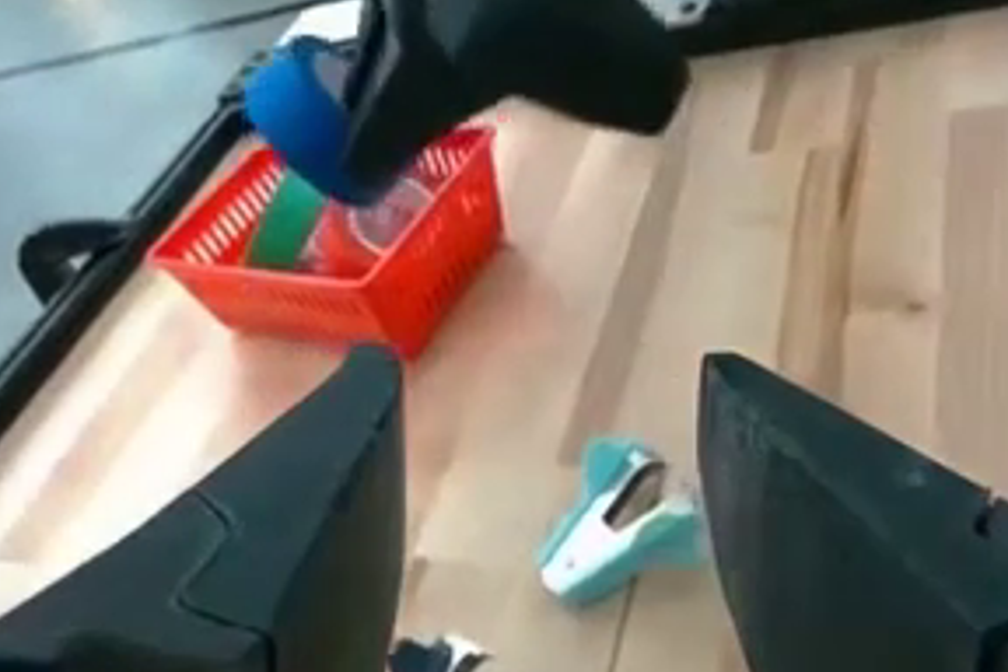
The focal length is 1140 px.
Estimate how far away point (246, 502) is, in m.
0.074
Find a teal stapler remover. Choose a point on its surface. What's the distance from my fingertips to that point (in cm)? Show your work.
Where the fingertips would meet: pixel (556, 400), depth ≈ 11.0 cm
Teal stapler remover: pixel (631, 530), depth ≈ 35.7 cm
Ahead = object depth - fingertip depth = 35.7 - 11.0 = 24.7 cm
Right of the fingertips ≈ 4.7 cm
Down from the fingertips ≈ 8.4 cm
Total distance = sqrt(ahead^2 + right^2 + down^2) = sqrt(24.7^2 + 4.7^2 + 8.4^2) = 26.5 cm
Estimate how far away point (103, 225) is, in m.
0.664
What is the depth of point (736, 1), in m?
0.599
